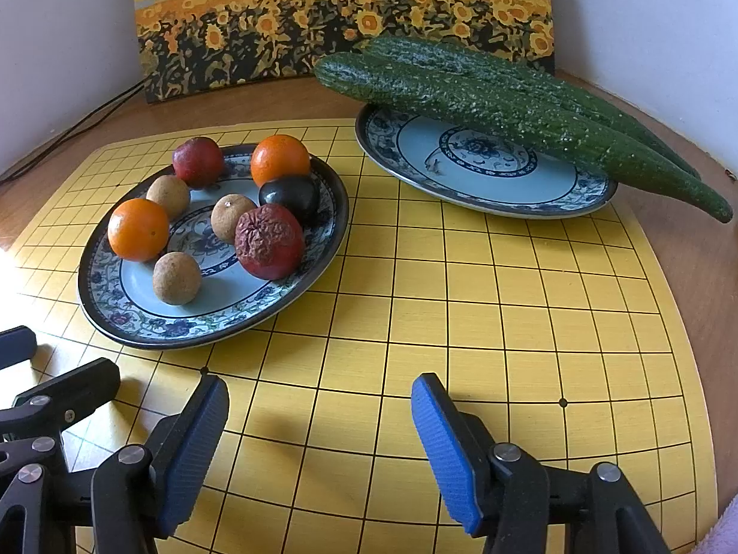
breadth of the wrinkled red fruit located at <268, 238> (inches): 1.1
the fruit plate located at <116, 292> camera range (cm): 16.7
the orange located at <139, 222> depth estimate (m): 0.163
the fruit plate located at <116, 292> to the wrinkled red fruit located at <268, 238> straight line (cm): 9.1
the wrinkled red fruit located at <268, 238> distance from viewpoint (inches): 5.6
